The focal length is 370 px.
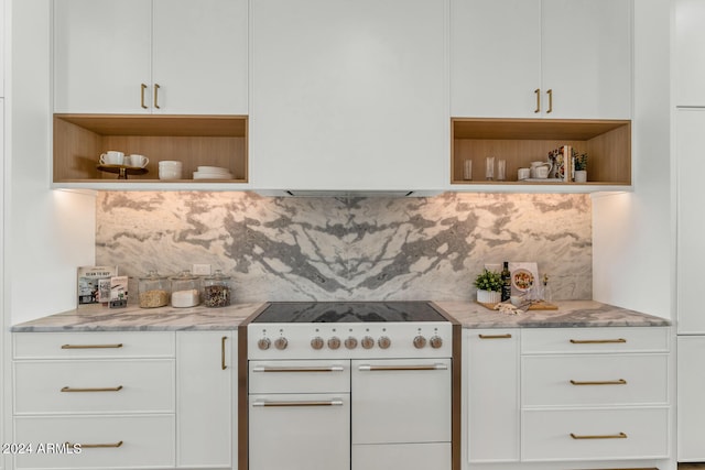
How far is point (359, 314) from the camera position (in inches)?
80.0

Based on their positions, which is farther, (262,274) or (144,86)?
(262,274)

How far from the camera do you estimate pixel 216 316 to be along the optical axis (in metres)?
1.97

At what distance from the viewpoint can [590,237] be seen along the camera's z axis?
8.02 feet

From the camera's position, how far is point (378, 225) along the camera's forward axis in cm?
242

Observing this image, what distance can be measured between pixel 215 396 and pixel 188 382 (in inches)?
5.7

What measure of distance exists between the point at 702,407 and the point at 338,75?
253cm

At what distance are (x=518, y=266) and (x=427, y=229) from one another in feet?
2.04

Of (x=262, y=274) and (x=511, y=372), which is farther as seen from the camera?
(x=262, y=274)

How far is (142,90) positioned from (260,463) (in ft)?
6.48

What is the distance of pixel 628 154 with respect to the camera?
2.06 m

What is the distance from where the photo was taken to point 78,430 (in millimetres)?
1758

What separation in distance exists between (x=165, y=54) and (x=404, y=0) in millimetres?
1298

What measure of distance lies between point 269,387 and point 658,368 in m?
1.94

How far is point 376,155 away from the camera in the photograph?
1975mm

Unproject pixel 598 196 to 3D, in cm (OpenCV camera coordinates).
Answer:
(156, -24, 235)

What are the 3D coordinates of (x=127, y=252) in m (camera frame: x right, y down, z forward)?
(-1.44, 0.11, 2.36)

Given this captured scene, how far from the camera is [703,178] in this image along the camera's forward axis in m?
1.88

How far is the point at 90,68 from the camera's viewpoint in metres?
1.95

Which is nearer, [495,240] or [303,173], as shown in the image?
[303,173]

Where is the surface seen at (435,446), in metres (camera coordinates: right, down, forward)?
(0.40, 1.03, 1.80)
